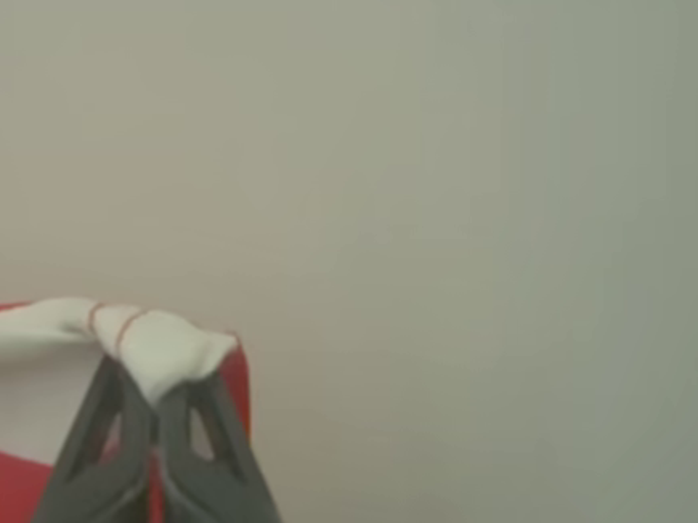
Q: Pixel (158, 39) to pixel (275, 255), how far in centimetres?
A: about 8.5 centimeters
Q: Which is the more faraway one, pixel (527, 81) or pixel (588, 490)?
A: pixel (588, 490)
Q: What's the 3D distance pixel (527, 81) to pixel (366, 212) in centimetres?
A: about 6.4 centimeters
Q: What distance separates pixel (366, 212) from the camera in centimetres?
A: about 28.4 centimeters
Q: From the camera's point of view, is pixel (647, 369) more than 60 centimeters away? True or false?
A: false
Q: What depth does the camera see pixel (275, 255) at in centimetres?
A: about 28.9 centimeters
